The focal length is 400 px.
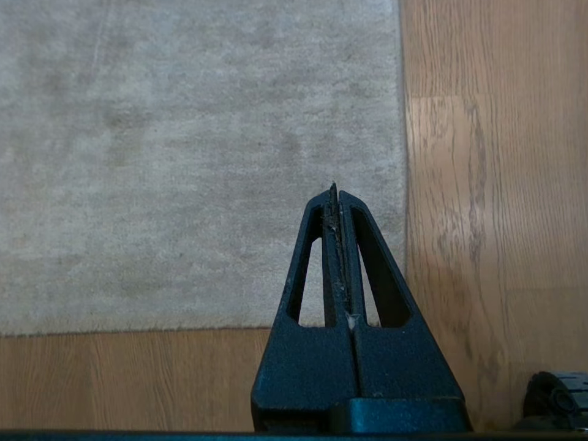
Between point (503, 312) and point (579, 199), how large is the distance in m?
0.208

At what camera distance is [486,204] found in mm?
597

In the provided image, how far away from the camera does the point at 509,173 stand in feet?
1.956

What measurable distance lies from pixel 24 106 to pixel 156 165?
235 mm

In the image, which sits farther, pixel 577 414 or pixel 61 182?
pixel 61 182

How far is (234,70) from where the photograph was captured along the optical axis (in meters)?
0.618

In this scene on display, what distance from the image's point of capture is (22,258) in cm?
63.5

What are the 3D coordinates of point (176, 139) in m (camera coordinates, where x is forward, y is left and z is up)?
(0.619, 0.185, 0.126)

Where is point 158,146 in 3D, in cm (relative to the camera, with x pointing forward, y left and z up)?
(62.1, 21.2, 11.6)

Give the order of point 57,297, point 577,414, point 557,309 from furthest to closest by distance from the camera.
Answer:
point 57,297 → point 557,309 → point 577,414

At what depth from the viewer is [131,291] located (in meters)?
0.615

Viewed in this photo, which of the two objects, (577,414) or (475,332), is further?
(475,332)

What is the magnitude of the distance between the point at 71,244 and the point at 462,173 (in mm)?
622

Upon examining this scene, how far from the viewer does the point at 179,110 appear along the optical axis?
62.1cm

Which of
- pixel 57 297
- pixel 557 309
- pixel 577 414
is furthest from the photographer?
pixel 57 297

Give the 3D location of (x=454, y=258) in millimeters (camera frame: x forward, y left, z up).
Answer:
(597, -245, -59)

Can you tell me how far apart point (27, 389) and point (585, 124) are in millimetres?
982

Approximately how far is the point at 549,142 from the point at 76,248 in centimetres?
75.5

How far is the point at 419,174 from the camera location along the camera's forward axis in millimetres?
605

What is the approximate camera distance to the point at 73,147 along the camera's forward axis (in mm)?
627

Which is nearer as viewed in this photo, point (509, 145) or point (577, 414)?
point (577, 414)

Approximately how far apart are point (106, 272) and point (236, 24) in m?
0.440

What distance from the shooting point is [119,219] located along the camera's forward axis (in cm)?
62.1
